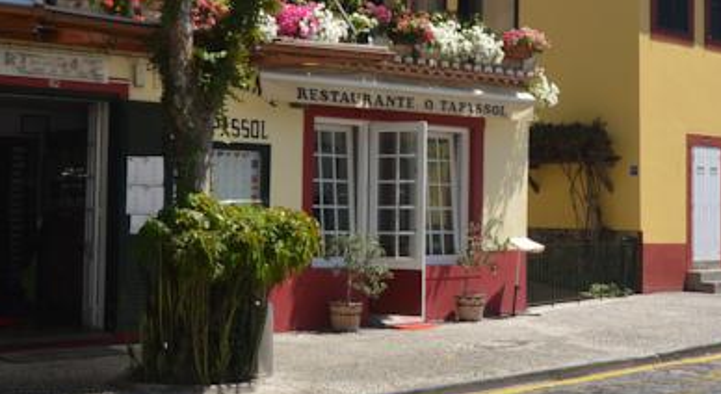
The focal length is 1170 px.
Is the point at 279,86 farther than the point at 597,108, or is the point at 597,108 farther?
the point at 597,108

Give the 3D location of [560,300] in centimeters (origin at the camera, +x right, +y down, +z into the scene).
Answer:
(321, 167, 1871)

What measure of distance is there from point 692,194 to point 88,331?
11732 mm

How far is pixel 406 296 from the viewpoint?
15421mm

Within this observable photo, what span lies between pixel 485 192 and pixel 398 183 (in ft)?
5.05

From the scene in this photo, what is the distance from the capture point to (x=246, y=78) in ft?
34.3

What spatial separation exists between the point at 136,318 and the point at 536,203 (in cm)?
1007

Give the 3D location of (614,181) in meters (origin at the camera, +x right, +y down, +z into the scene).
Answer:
(4.44, -0.27, 20.21)

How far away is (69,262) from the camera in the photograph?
14.0m

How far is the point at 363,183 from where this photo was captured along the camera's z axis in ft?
49.8

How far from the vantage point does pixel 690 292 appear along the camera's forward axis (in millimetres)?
20287

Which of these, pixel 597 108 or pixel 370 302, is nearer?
pixel 370 302

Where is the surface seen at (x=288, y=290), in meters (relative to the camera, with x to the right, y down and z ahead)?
(-0.84, 1.13, 14.40)

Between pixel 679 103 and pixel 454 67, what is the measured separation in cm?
670

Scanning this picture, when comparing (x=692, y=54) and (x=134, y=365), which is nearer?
(x=134, y=365)

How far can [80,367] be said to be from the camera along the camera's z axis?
38.1 feet

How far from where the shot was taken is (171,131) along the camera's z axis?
10.4 meters

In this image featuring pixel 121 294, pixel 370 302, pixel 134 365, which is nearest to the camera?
pixel 134 365

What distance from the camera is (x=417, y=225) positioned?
1525 cm

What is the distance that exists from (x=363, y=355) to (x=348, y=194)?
324 cm

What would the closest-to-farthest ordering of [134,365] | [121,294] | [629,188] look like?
[134,365]
[121,294]
[629,188]

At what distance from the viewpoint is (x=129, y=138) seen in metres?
12.9

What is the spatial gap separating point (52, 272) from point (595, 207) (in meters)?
9.85
